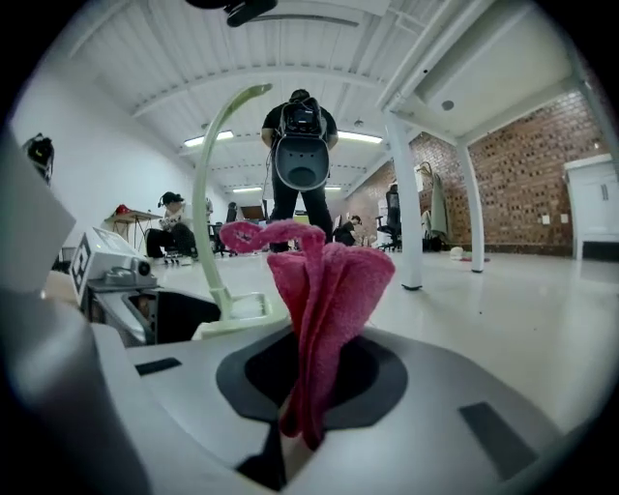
**Question:** Relative to the camera, is the spot at (443, 204) nearer than the spot at (382, 178)?
**Answer:** yep

**Question:** How far away from the viewer does the spot at (435, 156) sit? Roughly is fine.
**Answer:** It's roughly 2.0m from the lens.

**Question:** Is distance camera to the spot at (250, 139) smaller than 1.2m?
**Answer:** nope

**Question:** Which of these two is further from the camera: the spot at (221, 145), the spot at (247, 191)?
**Answer:** That's the spot at (247, 191).

